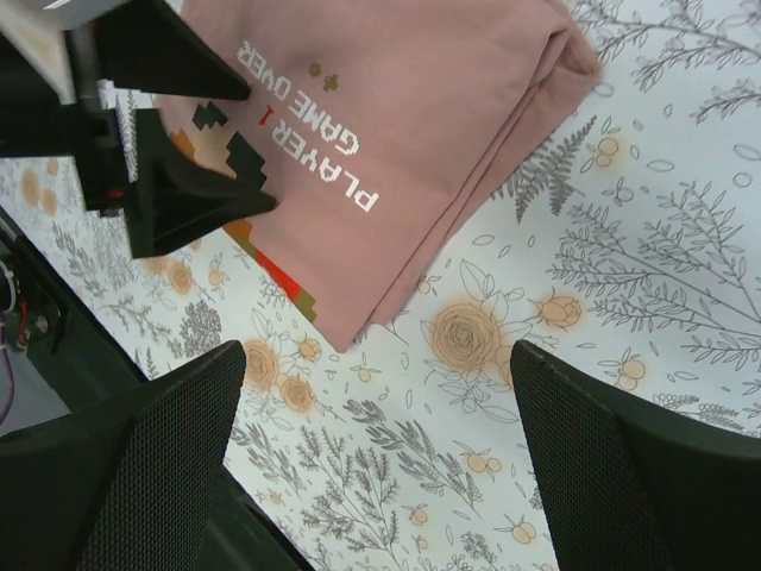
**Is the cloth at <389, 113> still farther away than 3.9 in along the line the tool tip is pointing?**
yes

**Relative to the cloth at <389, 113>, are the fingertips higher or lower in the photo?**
lower

